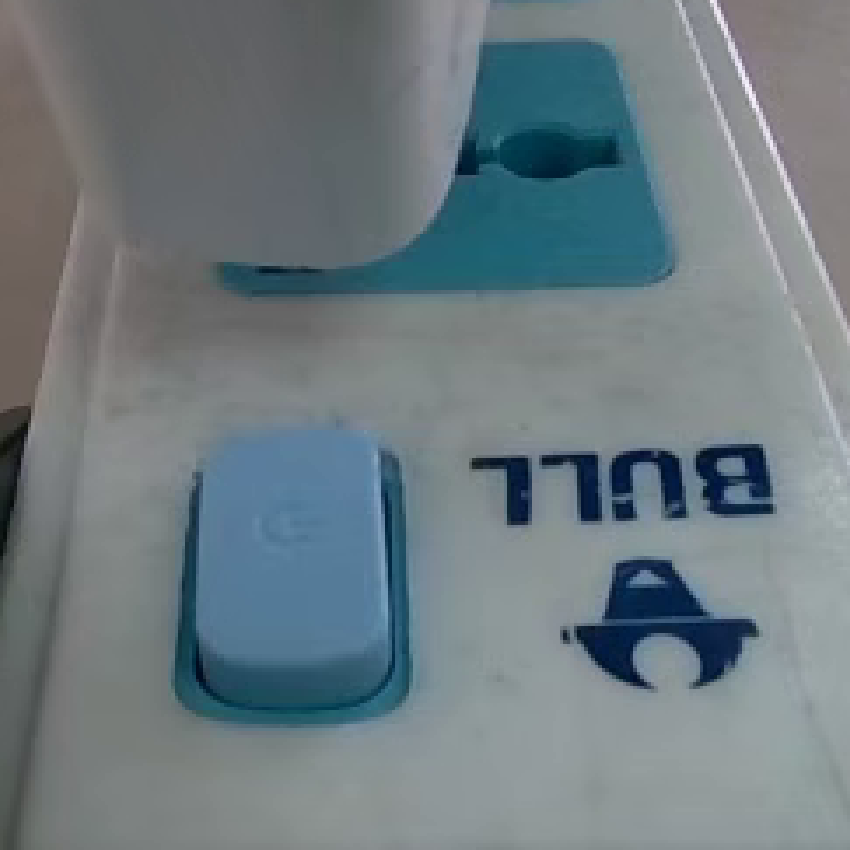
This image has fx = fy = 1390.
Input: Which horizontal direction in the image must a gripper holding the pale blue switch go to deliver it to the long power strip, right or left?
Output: right
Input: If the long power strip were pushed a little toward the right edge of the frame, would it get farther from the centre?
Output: yes
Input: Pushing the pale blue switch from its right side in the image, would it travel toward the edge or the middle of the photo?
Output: the edge
